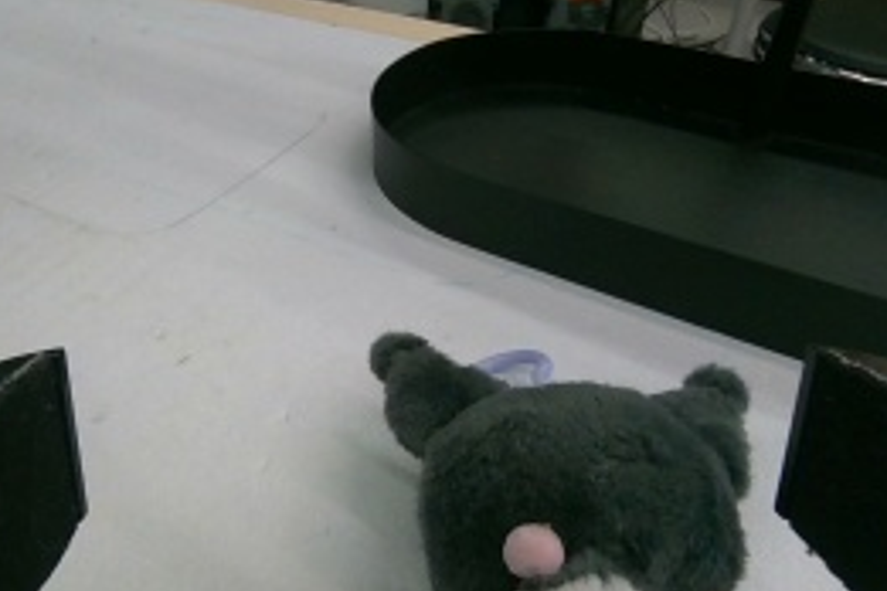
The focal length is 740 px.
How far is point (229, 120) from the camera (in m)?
0.365
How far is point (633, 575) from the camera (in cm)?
12.6
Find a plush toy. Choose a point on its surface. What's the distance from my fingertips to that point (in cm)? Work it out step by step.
Where the fingertips would meet: pixel (407, 388), depth: about 11.2 cm
Plush toy: pixel (582, 473), depth: about 13.2 cm
Forward = object depth - fingertip depth = 13.2 - 11.2 = 2.0 cm
Right of the fingertips: about 3.3 cm
Down from the fingertips: about 1.6 cm
Total distance = sqrt(forward^2 + right^2 + down^2) = sqrt(2.0^2 + 3.3^2 + 1.6^2) = 4.2 cm
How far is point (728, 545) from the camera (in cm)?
13.6
